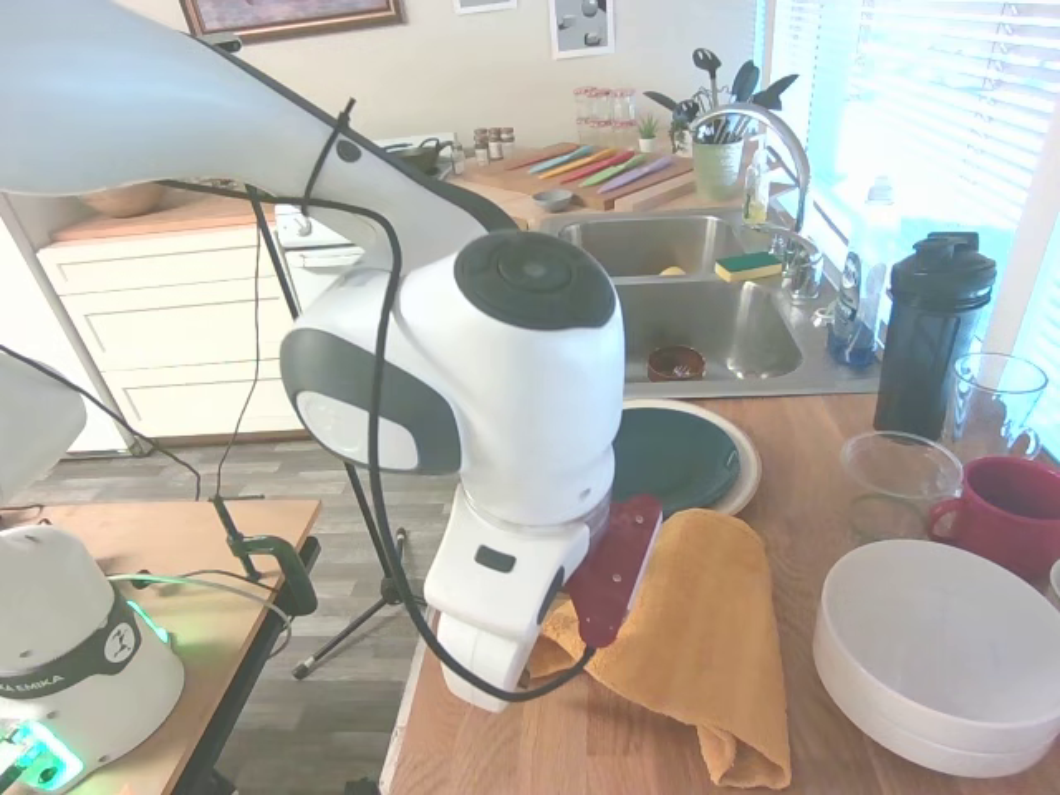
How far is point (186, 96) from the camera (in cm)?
32.8
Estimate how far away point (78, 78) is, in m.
0.289
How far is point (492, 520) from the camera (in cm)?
34.1
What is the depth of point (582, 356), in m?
0.263
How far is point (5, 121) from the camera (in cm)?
28.2
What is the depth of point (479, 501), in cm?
34.0
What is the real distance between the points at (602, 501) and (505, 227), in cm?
15.0
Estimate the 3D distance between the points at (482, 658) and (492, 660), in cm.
0.6
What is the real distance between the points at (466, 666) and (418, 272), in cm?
21.1
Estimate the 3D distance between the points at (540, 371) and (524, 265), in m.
0.045
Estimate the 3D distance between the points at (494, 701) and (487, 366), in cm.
20.3
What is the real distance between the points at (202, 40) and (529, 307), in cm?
25.6
